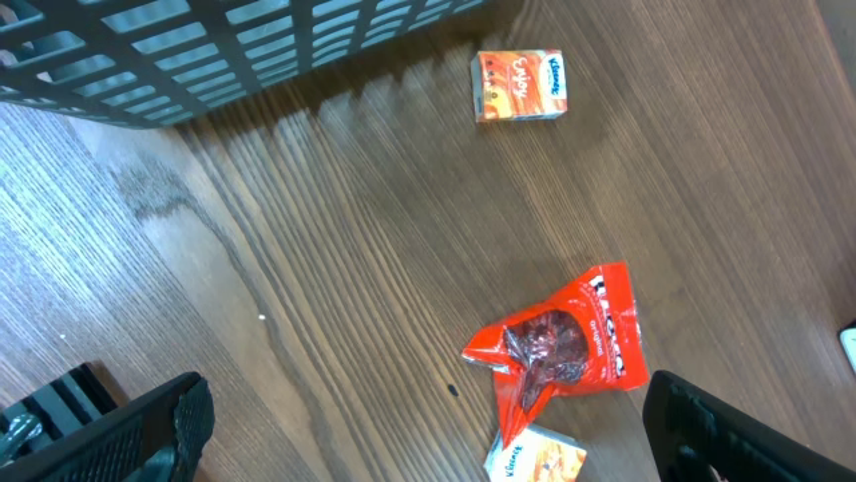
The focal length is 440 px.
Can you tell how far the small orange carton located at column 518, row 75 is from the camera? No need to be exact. 0.35 metres
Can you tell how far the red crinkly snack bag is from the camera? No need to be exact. 0.34 metres
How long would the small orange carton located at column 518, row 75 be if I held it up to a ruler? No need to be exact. 0.08 metres
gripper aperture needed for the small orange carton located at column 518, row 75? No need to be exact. 0.05 metres
